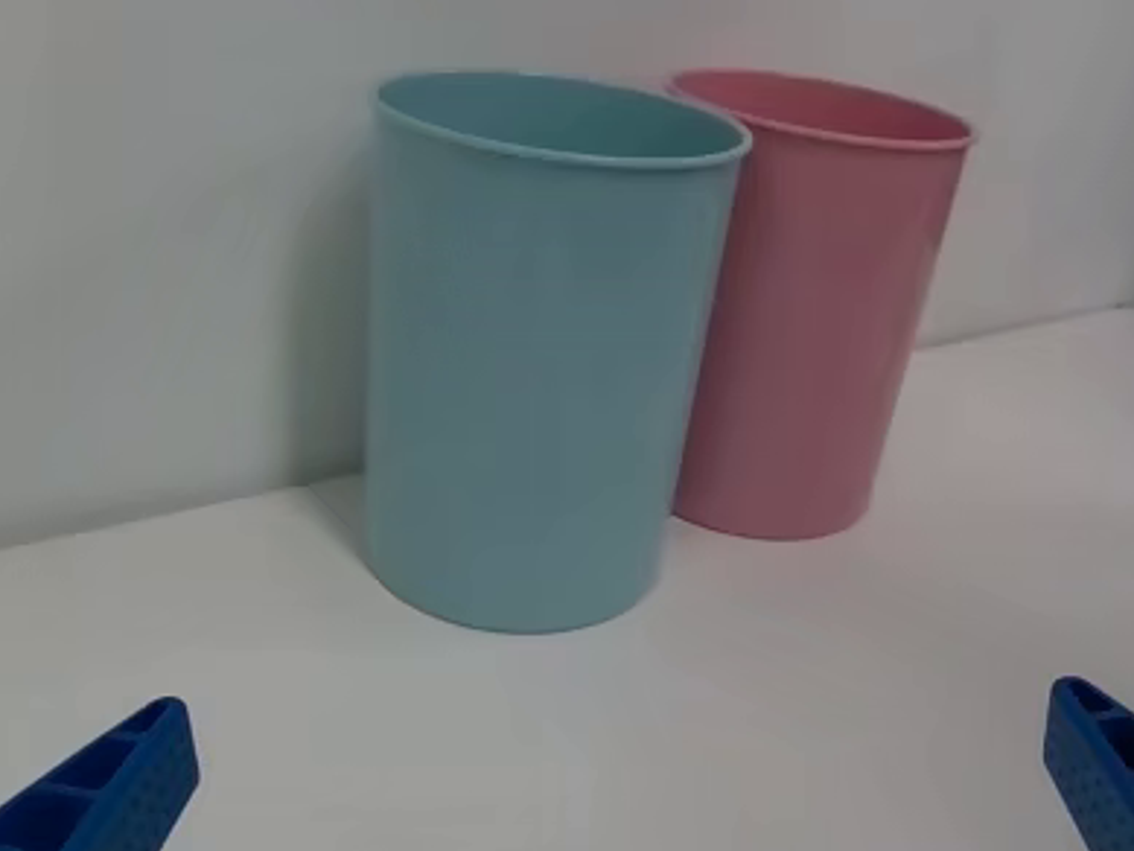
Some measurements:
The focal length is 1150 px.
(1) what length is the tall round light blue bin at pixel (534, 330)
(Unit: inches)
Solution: around 10.5 inches
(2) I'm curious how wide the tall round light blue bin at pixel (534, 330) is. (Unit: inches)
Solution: Around 5.5 inches, I'd say.
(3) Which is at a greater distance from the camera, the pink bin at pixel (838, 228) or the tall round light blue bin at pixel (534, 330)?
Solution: the pink bin
